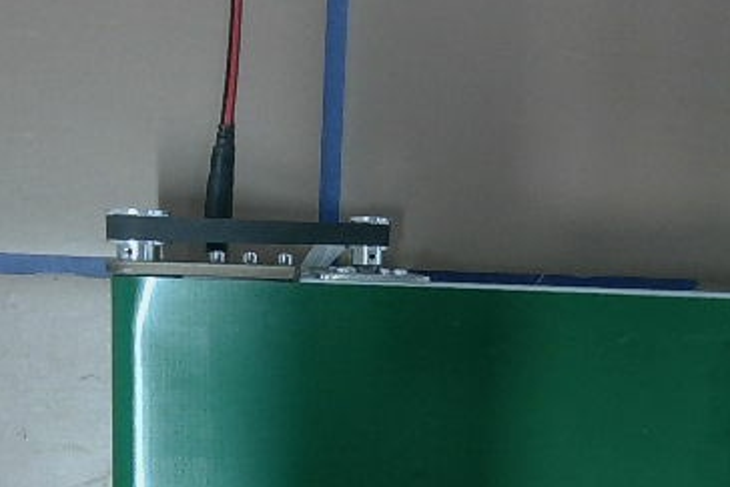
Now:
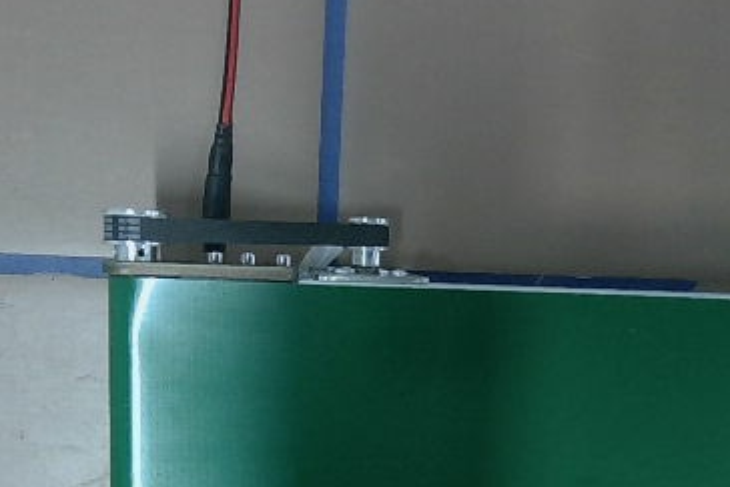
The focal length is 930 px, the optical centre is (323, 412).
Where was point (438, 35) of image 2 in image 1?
[438, 36]
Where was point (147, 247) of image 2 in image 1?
[150, 246]
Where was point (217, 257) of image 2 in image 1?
[219, 256]
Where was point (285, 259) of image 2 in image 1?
[287, 258]
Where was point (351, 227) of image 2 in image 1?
[353, 226]
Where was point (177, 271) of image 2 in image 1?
[180, 270]
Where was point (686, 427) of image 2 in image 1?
[686, 426]
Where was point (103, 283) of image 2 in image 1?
[106, 283]
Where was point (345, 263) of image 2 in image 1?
[347, 262]
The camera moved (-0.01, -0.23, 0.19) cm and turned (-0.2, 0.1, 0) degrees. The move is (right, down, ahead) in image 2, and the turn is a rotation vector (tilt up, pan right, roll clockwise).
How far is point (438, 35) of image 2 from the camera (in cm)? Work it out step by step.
Match in image 1: (438, 36)
Lens distortion: small
With the camera's turn undone = (438, 36) rotated by (0.2, -0.1, 0) degrees = (437, 32)
Shift in y = 32 − 35 = -3 px, too small to triangulate
Estimated depth ≈ 44.3 cm
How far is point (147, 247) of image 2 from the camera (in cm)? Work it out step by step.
Match in image 1: (150, 246)
Lens distortion: small
With the camera's turn undone = (150, 246) rotated by (0.2, -0.1, 0) degrees = (148, 243)
Shift in y = 243 − 247 = -4 px, too small to triangulate
Estimated depth ≈ 39.7 cm
